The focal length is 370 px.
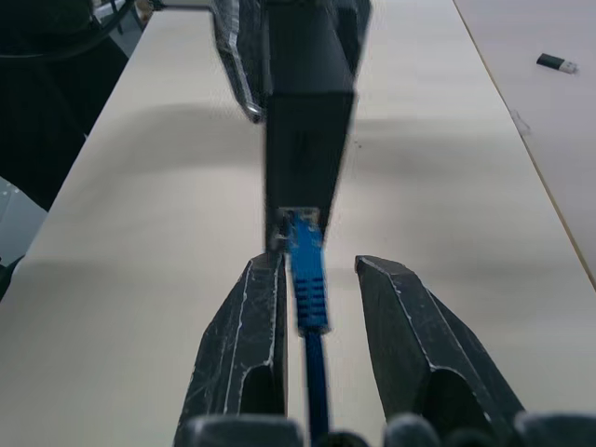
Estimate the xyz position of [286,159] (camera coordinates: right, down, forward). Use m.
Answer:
(-0.002, -0.014, 0.083)

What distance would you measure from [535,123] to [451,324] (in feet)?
1.06

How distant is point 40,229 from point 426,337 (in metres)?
0.29

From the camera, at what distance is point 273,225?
0.326 feet

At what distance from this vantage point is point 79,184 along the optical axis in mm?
289

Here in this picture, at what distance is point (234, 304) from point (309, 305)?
0.02 metres

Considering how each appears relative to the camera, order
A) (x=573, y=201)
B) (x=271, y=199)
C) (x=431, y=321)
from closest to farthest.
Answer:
(x=431, y=321), (x=271, y=199), (x=573, y=201)

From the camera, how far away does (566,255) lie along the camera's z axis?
0.784 feet

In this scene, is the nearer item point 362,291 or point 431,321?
point 431,321

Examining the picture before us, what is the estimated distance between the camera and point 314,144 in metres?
0.08

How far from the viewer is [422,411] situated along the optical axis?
2.48 inches

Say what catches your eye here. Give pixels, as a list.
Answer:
- blue Ethernet cable [308,279]

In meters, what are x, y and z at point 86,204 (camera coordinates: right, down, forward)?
(-0.157, -0.015, 0.277)

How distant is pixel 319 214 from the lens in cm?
9.4

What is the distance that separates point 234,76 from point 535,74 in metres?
0.38

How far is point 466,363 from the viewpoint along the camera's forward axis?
6.0 cm

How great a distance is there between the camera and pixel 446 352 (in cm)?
6.1

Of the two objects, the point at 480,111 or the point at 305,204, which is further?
the point at 480,111
